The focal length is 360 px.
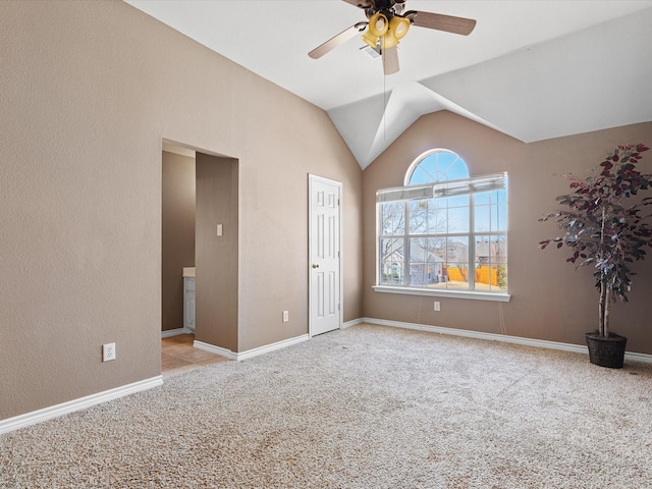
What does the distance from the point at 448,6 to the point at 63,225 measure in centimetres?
322

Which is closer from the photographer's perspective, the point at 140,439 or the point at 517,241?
the point at 140,439

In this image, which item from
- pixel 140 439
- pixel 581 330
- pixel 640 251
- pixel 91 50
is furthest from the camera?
pixel 581 330

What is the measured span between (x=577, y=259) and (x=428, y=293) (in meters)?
1.71

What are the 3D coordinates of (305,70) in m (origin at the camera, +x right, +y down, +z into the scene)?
(-0.22, -1.81, 3.74)

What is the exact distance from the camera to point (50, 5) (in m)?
2.37

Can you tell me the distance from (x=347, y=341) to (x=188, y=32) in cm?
353

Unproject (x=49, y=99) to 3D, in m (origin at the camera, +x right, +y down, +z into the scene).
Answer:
(-1.82, -0.96, 2.36)

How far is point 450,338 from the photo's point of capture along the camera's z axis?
441cm

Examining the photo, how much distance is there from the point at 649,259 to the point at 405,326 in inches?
107

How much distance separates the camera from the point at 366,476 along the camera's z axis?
1.73m

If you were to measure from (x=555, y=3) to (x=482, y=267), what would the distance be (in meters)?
2.79

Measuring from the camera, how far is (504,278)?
4.32 metres

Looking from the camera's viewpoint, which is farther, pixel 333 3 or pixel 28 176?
pixel 333 3

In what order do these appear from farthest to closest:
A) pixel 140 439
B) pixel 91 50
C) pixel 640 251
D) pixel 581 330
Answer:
pixel 581 330
pixel 640 251
pixel 91 50
pixel 140 439

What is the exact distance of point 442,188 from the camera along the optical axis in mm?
4746

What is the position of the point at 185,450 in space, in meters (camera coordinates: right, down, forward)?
(-0.76, 1.12, 1.95)

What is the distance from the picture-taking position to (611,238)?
3205mm

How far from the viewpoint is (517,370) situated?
3.26m

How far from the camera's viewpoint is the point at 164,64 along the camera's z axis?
300cm

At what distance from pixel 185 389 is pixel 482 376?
2477 mm

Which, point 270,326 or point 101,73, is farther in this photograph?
point 270,326

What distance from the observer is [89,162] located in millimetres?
2549
